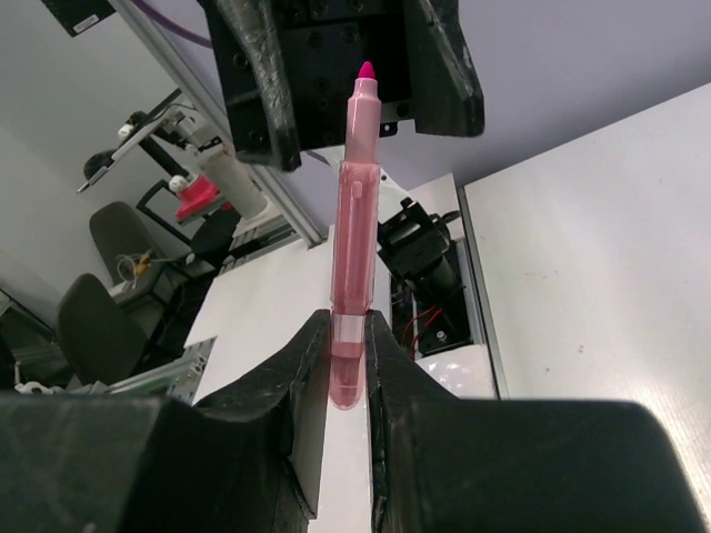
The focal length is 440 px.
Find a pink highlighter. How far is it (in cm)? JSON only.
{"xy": [359, 180], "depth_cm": 13.0}
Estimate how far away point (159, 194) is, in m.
1.839
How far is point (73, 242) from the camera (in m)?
2.499
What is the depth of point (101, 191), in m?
2.493
